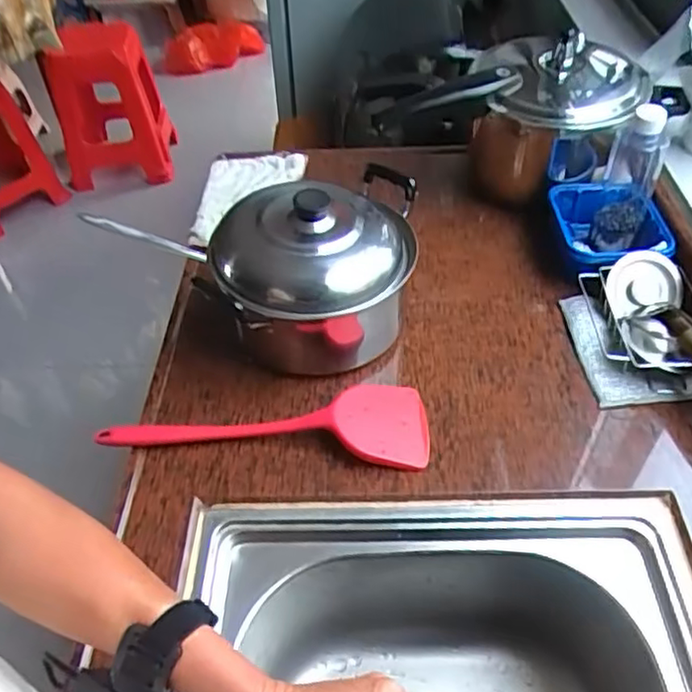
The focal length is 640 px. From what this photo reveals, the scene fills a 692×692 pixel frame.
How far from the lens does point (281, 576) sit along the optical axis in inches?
22.65

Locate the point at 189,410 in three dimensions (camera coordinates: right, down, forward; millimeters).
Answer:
(-162, 66, 663)

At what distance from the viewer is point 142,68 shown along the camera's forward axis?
2491mm

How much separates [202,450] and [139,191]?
2.132 metres

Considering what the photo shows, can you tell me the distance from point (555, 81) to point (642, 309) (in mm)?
332

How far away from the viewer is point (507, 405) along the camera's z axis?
655 mm

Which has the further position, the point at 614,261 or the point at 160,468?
the point at 614,261

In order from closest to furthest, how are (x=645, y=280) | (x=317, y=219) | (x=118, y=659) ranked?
(x=118, y=659) < (x=317, y=219) < (x=645, y=280)

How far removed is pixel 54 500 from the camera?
397 mm

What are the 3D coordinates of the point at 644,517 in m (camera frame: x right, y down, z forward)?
(0.268, 0.154, 0.573)

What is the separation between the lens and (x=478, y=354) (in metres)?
0.703

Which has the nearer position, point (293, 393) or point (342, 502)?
point (342, 502)

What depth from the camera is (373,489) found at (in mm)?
594

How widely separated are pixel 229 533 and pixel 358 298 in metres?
0.248

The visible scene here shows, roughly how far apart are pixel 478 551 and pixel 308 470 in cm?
17.3

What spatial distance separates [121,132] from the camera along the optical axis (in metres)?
2.524

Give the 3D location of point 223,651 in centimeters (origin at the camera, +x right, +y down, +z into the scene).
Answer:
(-7.4, 18.4, 38.5)

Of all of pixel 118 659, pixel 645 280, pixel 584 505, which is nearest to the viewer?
pixel 118 659

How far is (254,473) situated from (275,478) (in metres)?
0.022

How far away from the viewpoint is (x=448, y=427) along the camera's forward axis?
0.638 meters

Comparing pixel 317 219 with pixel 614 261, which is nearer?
pixel 317 219

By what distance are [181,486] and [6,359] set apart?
1.975 metres

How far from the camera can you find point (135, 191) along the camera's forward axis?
2.511 meters
